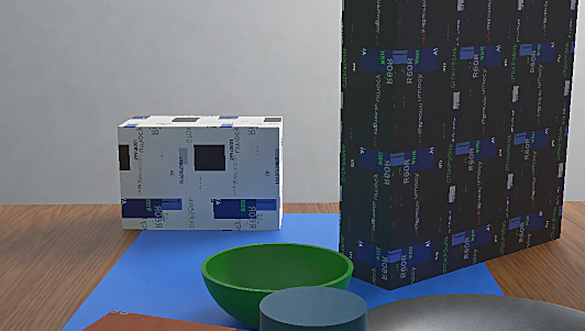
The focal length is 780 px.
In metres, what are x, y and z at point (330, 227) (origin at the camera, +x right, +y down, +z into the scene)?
(0.033, 0.054, 0.683)

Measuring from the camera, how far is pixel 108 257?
23.67 inches

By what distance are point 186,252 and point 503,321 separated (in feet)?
0.85

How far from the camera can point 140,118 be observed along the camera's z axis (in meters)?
0.70

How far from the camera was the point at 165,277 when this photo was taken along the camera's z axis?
0.56m

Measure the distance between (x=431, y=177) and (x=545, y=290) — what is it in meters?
0.11

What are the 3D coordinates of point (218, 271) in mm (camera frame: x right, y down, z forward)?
(-47, 67, 495)

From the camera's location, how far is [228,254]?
506mm

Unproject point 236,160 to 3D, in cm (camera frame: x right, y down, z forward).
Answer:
(-4.7, -0.5, 65.9)

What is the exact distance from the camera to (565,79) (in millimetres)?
617

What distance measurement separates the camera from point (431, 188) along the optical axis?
53.8 cm

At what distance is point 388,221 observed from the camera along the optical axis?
52.0 cm

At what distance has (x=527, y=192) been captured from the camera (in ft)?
2.00

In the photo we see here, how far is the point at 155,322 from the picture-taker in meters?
0.41
